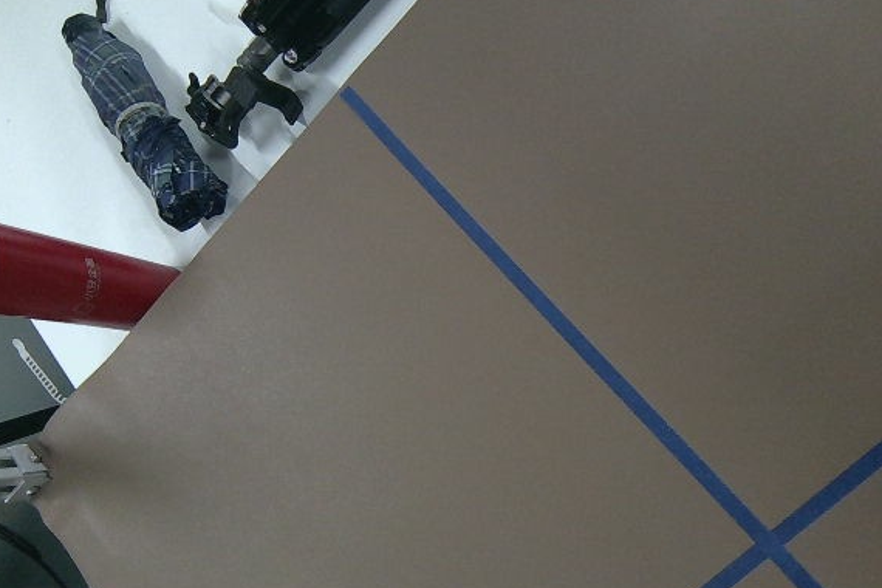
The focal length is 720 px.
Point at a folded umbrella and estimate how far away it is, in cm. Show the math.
Position in the image: (146, 123)
Endpoints: (115, 135), (164, 103)
Apparent span = √((164 - 115)² + (135 - 103)²) = 59 px
True span ≈ 5.1 cm
Distance from the camera = focal length × true span / apparent span = 720 × 5.1 / 59 = 62.2 cm
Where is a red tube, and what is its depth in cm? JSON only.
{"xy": [53, 276], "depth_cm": 51.6}
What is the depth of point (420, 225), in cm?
47.5
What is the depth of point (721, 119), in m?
0.416
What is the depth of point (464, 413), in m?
0.458
